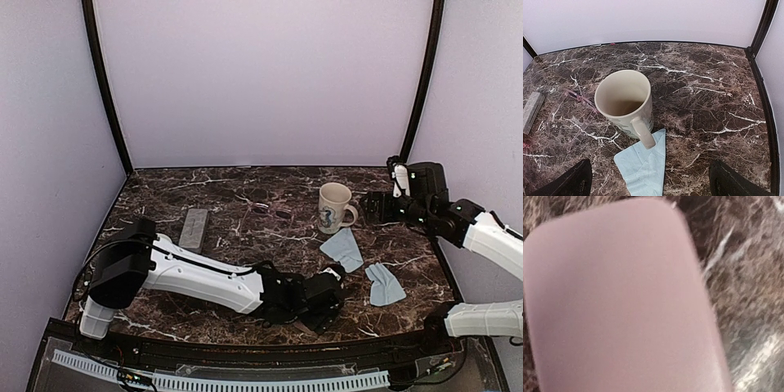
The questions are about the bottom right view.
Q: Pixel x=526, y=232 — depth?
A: approximately 13.4 centimeters
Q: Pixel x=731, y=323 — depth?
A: approximately 12.5 centimeters
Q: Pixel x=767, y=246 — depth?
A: approximately 13.4 centimeters
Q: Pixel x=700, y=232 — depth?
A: approximately 13.4 centimeters
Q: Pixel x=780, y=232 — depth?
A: approximately 13.5 centimeters
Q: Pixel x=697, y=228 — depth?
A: approximately 13.5 centimeters
